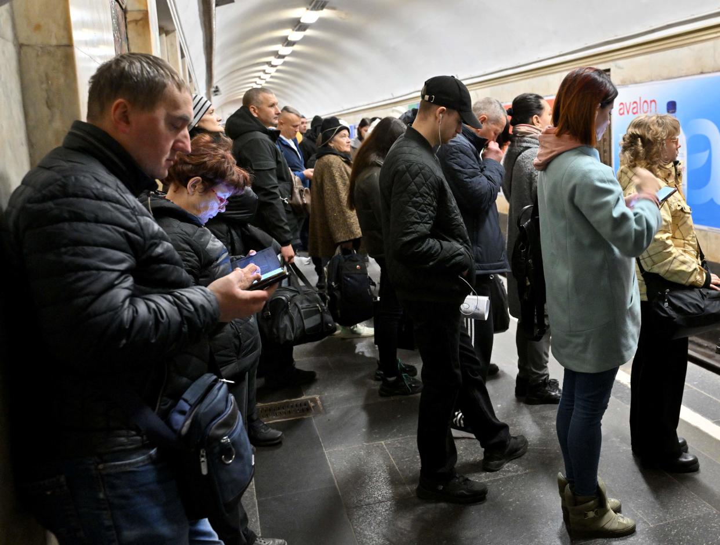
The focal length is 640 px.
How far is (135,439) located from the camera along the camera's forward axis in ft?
4.67

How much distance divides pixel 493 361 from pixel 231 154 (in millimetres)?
3083

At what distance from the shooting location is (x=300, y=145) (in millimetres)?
9531

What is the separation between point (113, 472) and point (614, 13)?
334 inches

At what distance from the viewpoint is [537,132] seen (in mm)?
4012

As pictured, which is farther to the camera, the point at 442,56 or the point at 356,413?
the point at 442,56

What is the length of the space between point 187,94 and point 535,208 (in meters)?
1.84

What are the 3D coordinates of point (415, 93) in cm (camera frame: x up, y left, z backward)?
(454, -142, -1631)

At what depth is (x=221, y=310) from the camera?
1.57m

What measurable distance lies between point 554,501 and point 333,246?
2.97 metres

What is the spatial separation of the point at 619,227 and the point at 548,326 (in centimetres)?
159

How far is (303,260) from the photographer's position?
9.73 m

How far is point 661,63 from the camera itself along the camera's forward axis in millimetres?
7336

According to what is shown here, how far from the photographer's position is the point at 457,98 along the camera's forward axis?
2.82 m

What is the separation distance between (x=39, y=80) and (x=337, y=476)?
2.38 m

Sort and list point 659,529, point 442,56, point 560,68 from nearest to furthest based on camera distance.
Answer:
point 659,529
point 560,68
point 442,56

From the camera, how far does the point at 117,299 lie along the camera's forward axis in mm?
1292

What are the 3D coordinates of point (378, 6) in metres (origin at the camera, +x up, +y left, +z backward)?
(5.62, -0.40, -13.58)

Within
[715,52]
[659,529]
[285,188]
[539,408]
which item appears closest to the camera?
[659,529]

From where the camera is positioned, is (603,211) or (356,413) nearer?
(603,211)

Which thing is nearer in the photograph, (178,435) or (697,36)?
(178,435)

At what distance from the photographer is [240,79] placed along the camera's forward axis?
28875 millimetres

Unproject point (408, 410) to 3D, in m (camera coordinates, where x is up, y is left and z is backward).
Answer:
(-0.90, -0.32, -4.21)
